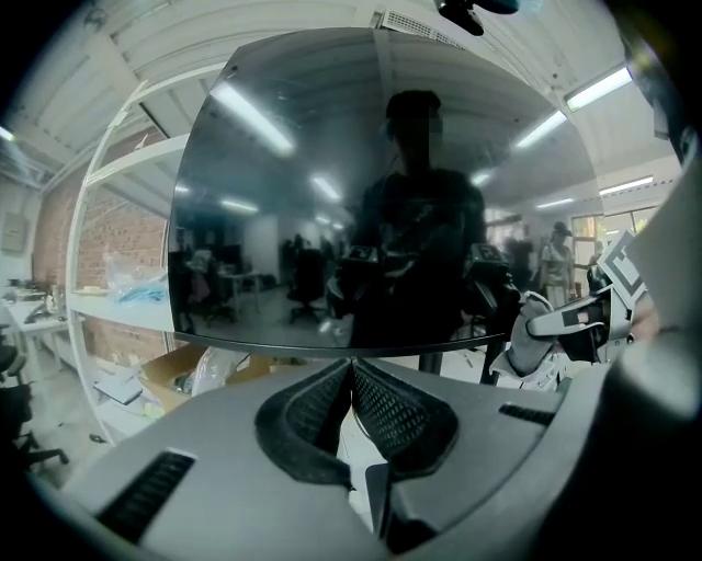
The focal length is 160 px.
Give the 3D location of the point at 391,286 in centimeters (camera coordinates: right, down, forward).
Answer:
(5.0, 1.5, 19.8)

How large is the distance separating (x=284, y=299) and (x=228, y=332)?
0.359 feet

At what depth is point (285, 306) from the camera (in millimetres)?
207

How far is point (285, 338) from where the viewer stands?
0.662 ft

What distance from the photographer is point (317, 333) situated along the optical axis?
204 mm

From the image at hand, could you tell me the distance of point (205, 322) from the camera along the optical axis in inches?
8.12

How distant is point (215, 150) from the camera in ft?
0.599

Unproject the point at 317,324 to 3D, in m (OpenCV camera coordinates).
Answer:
(-0.041, 0.065, 0.205)

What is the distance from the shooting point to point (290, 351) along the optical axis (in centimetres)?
19.8

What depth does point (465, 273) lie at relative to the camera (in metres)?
0.195

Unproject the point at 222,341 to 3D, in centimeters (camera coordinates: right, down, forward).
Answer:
(-18.9, 10.0, 20.1)

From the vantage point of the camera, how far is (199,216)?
0.182m

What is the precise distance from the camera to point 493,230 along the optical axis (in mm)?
193

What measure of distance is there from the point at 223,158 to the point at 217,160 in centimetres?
1.0
